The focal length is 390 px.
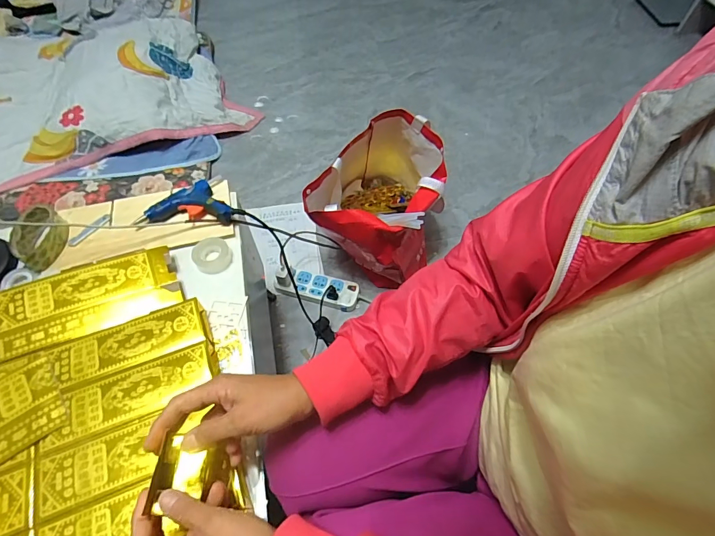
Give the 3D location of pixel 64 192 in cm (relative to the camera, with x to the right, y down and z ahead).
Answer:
(-79.0, -20.3, 105.6)

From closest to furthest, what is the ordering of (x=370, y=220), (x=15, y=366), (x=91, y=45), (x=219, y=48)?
(x=15, y=366)
(x=370, y=220)
(x=91, y=45)
(x=219, y=48)

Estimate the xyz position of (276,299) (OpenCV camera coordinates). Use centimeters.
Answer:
(-19.9, 7.7, 96.6)

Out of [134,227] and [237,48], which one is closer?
[134,227]

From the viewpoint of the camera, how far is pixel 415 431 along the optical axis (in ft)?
1.39

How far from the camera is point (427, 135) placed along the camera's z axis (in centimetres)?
86.1

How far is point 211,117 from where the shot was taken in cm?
118.9

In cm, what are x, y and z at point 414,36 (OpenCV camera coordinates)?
(23.6, -96.4, 163.1)

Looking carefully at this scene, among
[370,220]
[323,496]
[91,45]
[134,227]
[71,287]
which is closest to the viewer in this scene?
[323,496]

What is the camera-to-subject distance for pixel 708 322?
0.19m

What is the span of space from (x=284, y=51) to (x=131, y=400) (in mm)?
1398

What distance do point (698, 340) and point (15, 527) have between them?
58.3 cm

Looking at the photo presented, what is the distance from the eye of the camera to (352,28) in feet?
5.28

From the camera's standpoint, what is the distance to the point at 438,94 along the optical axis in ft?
4.55

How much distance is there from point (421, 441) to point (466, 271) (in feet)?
0.63

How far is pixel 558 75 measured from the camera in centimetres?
155.6

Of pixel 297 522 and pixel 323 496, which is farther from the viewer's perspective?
pixel 323 496

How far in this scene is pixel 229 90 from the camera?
1.33m

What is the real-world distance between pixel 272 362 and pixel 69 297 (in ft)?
1.49

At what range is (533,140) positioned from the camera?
132.7 cm

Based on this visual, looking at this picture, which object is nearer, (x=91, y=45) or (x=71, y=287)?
(x=71, y=287)

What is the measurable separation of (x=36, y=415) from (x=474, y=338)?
0.48 meters

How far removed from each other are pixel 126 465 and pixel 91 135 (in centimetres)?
100.5
